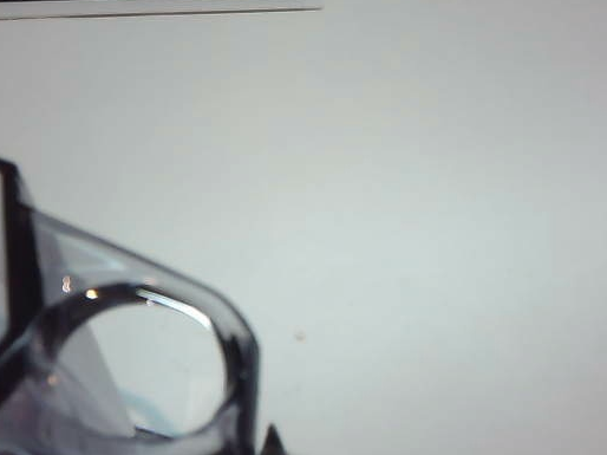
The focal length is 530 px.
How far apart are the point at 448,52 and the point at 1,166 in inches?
9.70

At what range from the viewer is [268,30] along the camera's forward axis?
0.30 meters

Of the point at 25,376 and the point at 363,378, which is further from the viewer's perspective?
the point at 363,378

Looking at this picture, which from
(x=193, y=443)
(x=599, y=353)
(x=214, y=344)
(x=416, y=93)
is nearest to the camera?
(x=193, y=443)

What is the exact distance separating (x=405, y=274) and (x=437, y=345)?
0.103ft

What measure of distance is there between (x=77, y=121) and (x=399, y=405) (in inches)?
7.03

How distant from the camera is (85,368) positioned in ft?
0.56

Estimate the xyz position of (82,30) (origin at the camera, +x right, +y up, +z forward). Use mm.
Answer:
(-113, 101, 275)

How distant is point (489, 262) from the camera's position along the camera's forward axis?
0.748 feet

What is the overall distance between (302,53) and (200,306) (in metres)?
0.17

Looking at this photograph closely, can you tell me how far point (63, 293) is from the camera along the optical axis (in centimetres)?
18.3

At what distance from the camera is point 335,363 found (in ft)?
0.61

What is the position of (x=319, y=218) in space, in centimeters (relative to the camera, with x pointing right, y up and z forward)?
(0.7, 0.4, 22.7)

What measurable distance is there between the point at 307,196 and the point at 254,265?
4.4 centimetres

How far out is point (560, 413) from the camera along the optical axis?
19.1cm

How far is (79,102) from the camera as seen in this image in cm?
24.3

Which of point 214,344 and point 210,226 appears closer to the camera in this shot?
point 214,344

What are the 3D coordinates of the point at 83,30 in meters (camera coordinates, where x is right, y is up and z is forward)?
(-0.112, 0.101, 0.275)

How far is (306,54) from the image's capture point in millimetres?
297

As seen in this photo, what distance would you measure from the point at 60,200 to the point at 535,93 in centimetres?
25.8

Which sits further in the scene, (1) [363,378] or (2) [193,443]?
(1) [363,378]

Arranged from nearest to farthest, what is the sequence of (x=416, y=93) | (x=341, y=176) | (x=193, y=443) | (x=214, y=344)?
(x=193, y=443), (x=214, y=344), (x=341, y=176), (x=416, y=93)

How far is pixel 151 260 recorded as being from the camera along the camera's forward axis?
0.20 meters
